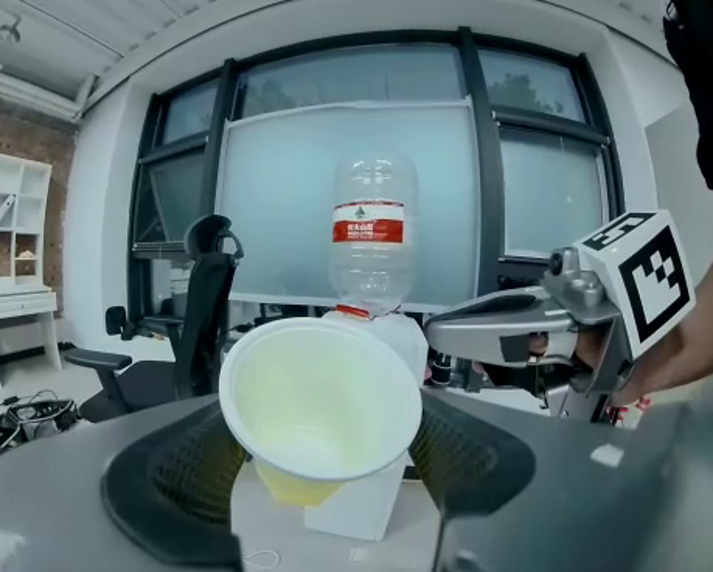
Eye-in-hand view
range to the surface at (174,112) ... 142 cm
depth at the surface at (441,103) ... 115 cm
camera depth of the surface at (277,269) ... 135 cm
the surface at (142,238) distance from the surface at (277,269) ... 134 cm
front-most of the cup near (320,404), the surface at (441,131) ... The cup near (320,404)
